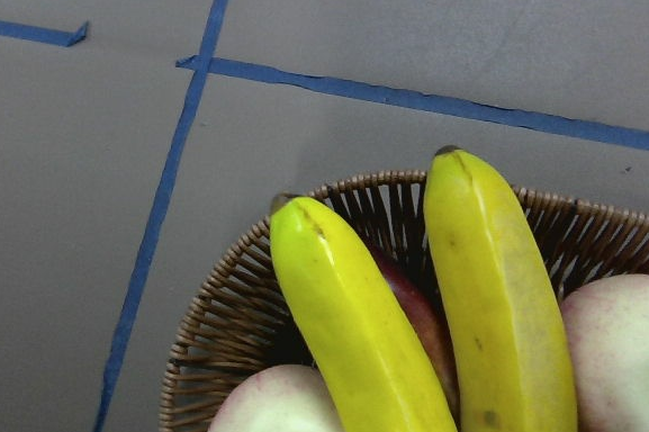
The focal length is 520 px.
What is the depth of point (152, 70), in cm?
32.4
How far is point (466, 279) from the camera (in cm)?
19.1
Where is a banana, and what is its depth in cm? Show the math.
Position in the image: (519, 406)
Endpoints: (449, 325), (558, 306)
Size in the image = sqrt((558 - 449)**2 + (325 - 306)**2) = 111 px
Physical size ~ 3.9 cm
Depth = focal length * physical size / size in the image = 520 * 3.9 / 111 = 18.3 cm
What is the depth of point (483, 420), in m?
0.179
